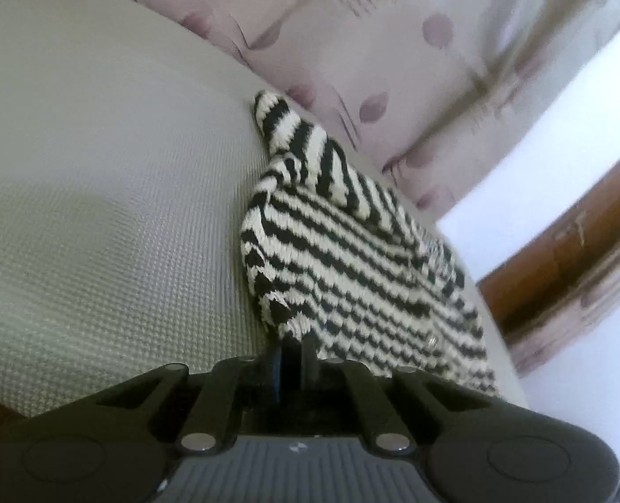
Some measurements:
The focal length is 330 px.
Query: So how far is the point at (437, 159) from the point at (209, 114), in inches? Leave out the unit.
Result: 23.4
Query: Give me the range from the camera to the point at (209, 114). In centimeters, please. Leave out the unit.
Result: 29.0
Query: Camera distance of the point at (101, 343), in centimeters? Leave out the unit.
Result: 10.9
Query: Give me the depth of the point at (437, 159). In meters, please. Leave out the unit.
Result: 0.717
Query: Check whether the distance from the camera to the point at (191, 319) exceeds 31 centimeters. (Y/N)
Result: N.
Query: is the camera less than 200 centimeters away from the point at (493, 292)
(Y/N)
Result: Y.
